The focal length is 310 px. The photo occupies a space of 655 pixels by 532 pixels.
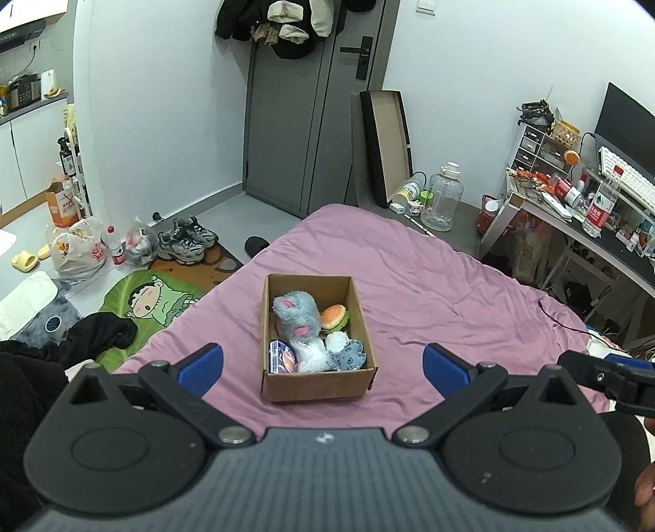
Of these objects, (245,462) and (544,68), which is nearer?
(245,462)

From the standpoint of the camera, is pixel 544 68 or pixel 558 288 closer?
pixel 544 68

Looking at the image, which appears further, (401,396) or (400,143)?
(400,143)

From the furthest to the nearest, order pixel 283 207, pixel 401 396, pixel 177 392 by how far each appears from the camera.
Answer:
pixel 283 207 → pixel 401 396 → pixel 177 392

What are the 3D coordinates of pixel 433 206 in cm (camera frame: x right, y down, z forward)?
(36.4, -22.0, 95.1)

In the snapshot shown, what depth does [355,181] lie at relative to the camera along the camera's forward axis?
3.148 feet

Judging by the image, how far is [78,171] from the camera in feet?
3.486

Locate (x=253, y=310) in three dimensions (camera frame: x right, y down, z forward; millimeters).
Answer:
(-134, 71, 566)

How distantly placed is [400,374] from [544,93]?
3.698 feet

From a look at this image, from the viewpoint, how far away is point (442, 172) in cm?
87.7

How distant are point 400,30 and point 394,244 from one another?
946 millimetres

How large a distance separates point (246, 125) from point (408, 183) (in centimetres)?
106.1

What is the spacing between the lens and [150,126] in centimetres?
109.6

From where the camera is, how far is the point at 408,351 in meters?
0.530

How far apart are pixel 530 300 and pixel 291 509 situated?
85.7cm

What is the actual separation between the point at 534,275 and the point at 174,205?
1716 millimetres

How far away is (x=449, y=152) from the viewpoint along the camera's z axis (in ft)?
3.702

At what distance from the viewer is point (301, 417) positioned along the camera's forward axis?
1.373 feet

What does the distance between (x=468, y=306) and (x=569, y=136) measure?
0.749 meters

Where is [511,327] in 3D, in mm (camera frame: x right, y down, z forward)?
(432, 124, 598)

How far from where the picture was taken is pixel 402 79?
1.060m

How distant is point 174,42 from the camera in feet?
3.053

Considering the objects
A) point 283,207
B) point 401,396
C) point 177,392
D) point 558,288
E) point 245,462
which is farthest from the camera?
point 283,207
